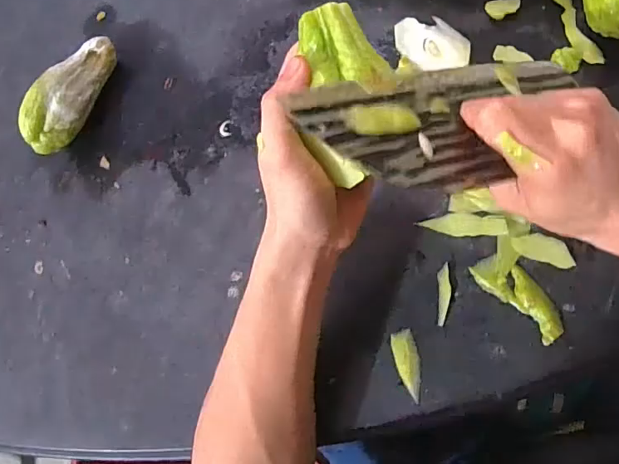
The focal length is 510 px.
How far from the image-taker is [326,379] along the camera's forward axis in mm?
387

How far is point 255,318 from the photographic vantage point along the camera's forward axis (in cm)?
31.6

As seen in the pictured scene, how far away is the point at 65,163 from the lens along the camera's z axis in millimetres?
519

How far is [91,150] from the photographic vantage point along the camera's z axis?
513 mm

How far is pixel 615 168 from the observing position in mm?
243

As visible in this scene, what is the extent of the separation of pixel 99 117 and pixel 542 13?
18.96 inches

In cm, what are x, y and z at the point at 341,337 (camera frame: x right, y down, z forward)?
(2.2, 8.2, 38.9)

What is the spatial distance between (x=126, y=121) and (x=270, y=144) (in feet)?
0.996

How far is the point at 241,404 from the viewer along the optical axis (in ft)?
1.045

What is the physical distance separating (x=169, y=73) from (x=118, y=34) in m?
0.122

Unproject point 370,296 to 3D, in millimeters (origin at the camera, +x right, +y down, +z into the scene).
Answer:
(45, 50, 390)

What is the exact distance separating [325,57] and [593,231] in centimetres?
18.7

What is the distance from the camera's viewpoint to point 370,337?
0.384 meters

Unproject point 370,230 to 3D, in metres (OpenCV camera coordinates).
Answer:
(0.048, -0.001, 0.405)

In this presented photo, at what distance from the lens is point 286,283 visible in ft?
1.020

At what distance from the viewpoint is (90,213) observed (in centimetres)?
48.7
